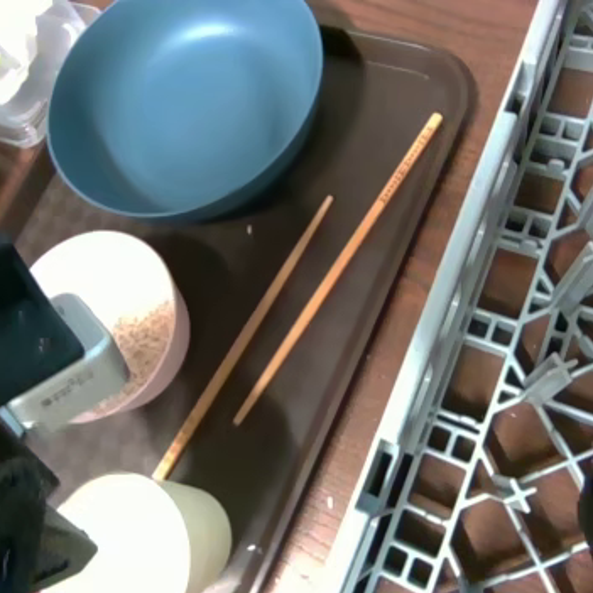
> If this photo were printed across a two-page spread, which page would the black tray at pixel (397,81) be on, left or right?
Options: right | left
right
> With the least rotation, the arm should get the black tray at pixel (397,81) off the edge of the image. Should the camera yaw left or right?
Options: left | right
left
